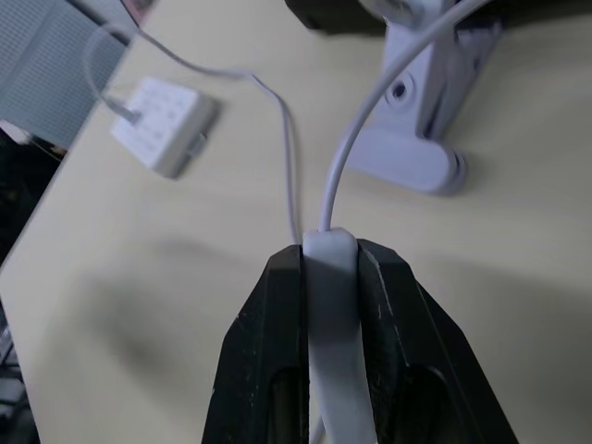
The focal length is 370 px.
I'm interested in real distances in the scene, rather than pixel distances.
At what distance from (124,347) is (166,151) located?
169 millimetres

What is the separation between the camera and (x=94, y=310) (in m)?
0.343

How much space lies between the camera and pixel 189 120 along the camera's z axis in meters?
0.324

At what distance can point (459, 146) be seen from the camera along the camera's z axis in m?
0.181

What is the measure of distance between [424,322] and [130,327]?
0.286 metres

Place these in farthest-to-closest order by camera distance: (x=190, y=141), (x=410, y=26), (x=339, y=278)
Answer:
(x=190, y=141), (x=410, y=26), (x=339, y=278)

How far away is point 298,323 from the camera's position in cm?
6.4

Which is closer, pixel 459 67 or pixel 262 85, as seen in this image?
pixel 459 67

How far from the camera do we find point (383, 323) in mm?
69

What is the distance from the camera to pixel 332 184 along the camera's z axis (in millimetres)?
102

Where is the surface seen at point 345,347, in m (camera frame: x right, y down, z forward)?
(0.013, 0.030, 0.086)

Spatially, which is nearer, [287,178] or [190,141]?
[287,178]

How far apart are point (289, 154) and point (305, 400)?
0.688 ft

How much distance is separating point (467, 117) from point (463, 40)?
1.46 inches

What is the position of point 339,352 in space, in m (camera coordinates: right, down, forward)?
(0.012, 0.031, 0.086)

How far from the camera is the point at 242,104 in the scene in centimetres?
32.6

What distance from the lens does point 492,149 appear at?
171mm

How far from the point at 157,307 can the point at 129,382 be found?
0.057 m

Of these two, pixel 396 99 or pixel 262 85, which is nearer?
pixel 396 99

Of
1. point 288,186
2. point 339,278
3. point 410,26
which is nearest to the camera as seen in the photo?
point 339,278

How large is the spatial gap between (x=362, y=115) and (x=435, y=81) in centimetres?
8.3

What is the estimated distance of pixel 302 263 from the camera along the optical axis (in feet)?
0.279

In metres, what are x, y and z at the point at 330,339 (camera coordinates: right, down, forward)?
(0.009, 0.028, 0.086)
